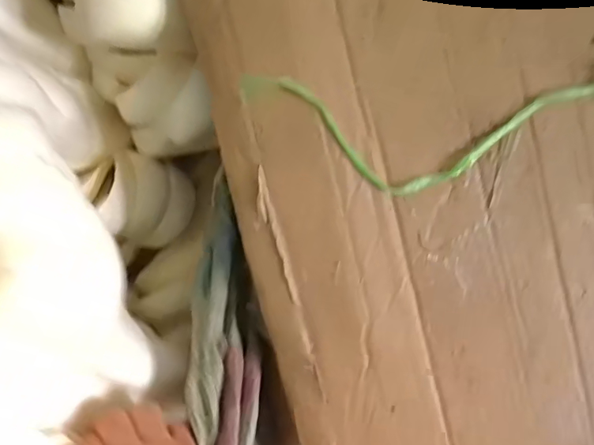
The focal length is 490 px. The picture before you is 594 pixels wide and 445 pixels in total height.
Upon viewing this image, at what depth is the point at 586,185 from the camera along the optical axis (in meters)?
0.364

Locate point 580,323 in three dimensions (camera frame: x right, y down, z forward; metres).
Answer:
(0.224, 0.080, 0.376)

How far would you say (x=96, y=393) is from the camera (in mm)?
374

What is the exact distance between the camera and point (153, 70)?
0.436 metres

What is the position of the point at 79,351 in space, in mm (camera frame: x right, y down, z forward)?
(-148, 88, 344)

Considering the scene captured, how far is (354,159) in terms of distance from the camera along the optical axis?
0.356 meters

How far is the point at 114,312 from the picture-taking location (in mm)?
350

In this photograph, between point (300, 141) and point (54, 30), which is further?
point (54, 30)

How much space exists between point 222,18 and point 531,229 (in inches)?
10.91

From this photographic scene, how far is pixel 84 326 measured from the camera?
33.7 centimetres

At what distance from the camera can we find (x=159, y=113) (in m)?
0.455

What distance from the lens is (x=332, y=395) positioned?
1.242 feet

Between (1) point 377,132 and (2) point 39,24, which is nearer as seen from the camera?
(1) point 377,132

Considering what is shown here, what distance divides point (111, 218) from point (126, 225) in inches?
0.80

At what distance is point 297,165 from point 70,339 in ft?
0.635

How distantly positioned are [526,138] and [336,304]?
0.189m

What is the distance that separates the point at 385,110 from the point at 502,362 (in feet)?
0.709

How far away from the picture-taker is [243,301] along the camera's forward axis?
433 millimetres

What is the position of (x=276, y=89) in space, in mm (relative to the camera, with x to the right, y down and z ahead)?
(-14, -95, 351)

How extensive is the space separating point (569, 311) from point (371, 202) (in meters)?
0.180

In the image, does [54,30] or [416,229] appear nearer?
[416,229]
